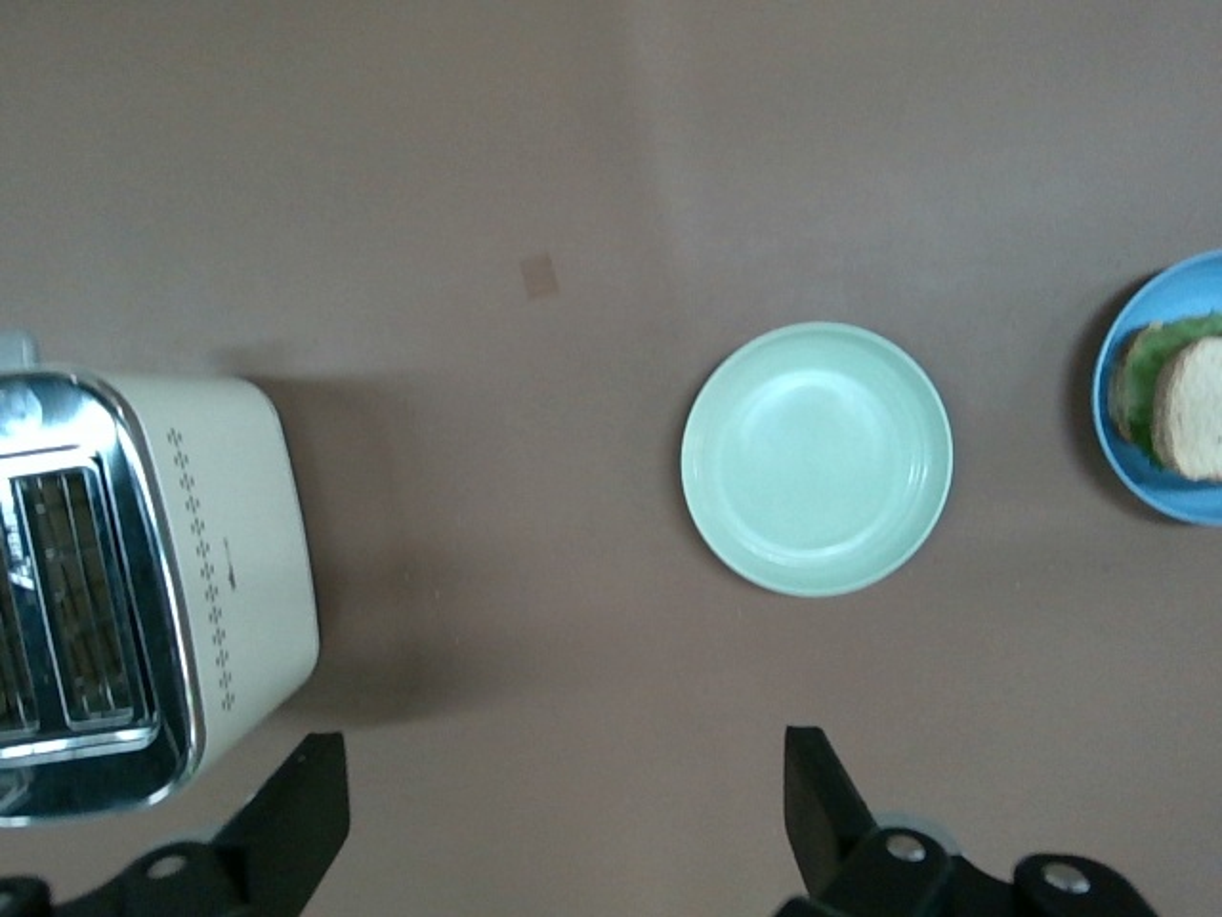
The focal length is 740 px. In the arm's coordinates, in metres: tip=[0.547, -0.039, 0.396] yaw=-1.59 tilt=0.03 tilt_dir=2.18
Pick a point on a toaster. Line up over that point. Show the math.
Toaster: pixel (159, 619)
Spot straight below the gripper: (618, 490)
Error right in the image ≈ -0.244 m
Error up in the image ≈ -0.041 m
Image right, in the arm's axes = (cos(yaw), sin(yaw)) = (cos(-1.59), sin(-1.59)) = (-0.019, -1.000)
Image up, in the arm's axes = (-sin(yaw), cos(yaw)) = (1.000, -0.019)
Move = error right × image right + error up × image up = -0.244 × (-0.019, -1.000) + (-0.041) × (1.000, -0.019) = (-0.036, 0.245) m
Target = tip + move = (0.547, -0.039) + (-0.036, 0.245) = (0.511, 0.206) m
Distance to move = √((-0.036)² + 0.245²) = 0.248 m
Lined up to begin with (within 0.02 m)? 0.248 ≥ 0.02, so no
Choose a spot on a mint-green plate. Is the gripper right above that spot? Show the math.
Mint-green plate: pixel (816, 438)
Spot straight below the gripper: (618, 490)
Error right in the image ≈ 0.150 m
Error up in the image ≈ 0.038 m
Image right, in the arm's axes = (cos(yaw), sin(yaw)) = (cos(-1.59), sin(-1.59)) = (-0.019, -1.000)
Image up, in the arm's axes = (-sin(yaw), cos(yaw)) = (1.000, -0.019)
Move = error right × image right + error up × image up = 0.150 × (-0.019, -1.000) + 0.038 × (1.000, -0.019) = (0.035, -0.151) m
Target = tip + move = (0.547, -0.039) + (0.035, -0.151) = (0.582, -0.190) m
Distance to move = √(0.035² + (-0.151)²) = 0.155 m
Lined up (within 0.02 m)? 0.155 ≥ 0.02, so no
